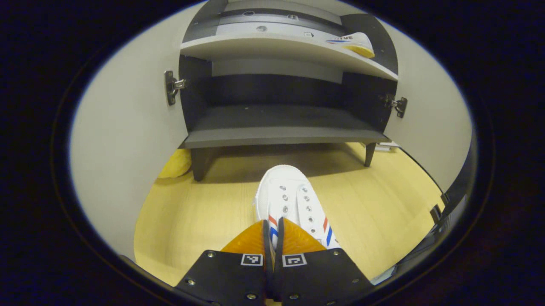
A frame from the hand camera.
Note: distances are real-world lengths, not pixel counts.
Question: Any idea how far the spot at pixel 331,178 is from the spot at pixel 239,131? Reply in plain English.
Answer: 24.2cm or so.

Question: Measure the spot at pixel 223,197 to the spot at pixel 251,213, straight line. Reply in plain English.
Answer: Roughly 6.9cm.

Question: I'm trying to tell which is farther from the camera, the spot at pixel 223,197 or the spot at pixel 245,178. Reply in plain English.
Answer: The spot at pixel 245,178 is the more distant one.

Question: Check whether the spot at pixel 205,203 lies at a greater depth than the spot at pixel 331,178. True or false?
Answer: false

